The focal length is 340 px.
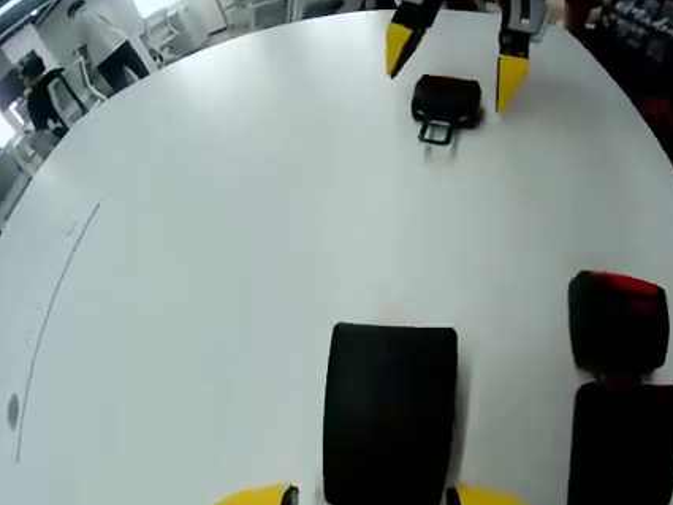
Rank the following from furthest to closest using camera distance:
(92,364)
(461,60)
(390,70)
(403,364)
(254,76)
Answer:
(254,76) > (461,60) > (390,70) > (92,364) > (403,364)

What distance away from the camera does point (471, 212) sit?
18.9 centimetres

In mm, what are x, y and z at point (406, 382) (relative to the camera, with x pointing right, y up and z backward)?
(26, -48, -116)

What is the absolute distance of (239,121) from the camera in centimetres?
32.0

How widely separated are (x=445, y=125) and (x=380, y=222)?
101 millimetres

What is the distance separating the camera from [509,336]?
0.470 ft

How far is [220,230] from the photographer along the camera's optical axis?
23.0 cm

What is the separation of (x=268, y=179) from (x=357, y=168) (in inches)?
2.64

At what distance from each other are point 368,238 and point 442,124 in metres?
0.12

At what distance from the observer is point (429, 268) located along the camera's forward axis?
0.571ft

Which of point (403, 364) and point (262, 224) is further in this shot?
point (262, 224)

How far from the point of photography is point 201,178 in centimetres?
27.7

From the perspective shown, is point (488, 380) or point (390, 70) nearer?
point (488, 380)

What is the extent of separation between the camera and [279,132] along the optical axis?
0.934ft

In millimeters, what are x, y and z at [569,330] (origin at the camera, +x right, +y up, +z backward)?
(117, -33, -136)

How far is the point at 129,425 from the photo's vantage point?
165 mm

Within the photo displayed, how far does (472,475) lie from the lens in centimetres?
11.2

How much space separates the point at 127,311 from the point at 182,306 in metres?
0.06

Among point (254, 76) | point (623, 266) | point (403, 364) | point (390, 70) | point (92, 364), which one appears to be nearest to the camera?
point (403, 364)

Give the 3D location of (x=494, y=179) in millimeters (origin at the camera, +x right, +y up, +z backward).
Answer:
(101, 52, -201)

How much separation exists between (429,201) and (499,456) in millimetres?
148

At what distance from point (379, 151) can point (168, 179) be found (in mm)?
201

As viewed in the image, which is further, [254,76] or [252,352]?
[254,76]
